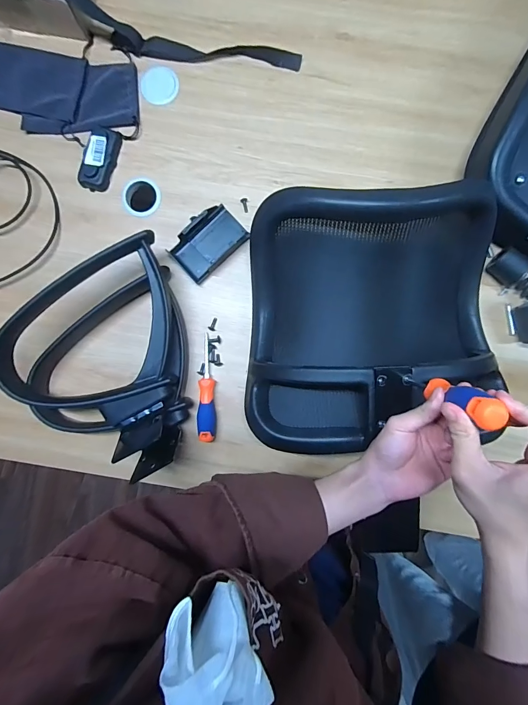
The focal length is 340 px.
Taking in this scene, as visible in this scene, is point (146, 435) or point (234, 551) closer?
point (234, 551)

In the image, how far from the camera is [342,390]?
22.02 inches

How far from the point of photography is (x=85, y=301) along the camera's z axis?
0.603m

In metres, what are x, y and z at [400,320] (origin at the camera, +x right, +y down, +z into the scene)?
(0.299, -0.069, 0.746)

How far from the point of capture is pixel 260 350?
57.5 cm

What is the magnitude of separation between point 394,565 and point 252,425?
61.7cm

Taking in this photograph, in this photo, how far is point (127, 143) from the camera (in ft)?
2.031

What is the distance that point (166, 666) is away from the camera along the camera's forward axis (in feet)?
0.616

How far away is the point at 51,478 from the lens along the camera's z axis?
141.5cm

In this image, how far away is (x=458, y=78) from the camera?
0.624m

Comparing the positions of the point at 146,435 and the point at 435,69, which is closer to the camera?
the point at 146,435

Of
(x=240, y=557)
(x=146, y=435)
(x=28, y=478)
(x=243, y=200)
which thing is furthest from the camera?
(x=28, y=478)

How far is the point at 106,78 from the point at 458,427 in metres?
0.783

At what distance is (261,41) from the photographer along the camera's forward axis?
617 millimetres

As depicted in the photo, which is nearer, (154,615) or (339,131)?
(154,615)

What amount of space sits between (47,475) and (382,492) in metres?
1.503

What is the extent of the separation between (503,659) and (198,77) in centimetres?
86.9

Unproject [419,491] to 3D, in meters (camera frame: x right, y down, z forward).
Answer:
(0.162, 0.145, 0.356)

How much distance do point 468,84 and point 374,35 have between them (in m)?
0.193

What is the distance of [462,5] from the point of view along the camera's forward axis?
624 millimetres

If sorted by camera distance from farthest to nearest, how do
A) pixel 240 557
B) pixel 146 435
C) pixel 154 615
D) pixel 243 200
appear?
pixel 243 200 > pixel 146 435 > pixel 240 557 > pixel 154 615

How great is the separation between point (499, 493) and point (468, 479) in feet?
0.073

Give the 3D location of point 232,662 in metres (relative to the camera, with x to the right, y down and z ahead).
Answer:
(-0.018, 0.177, 0.196)
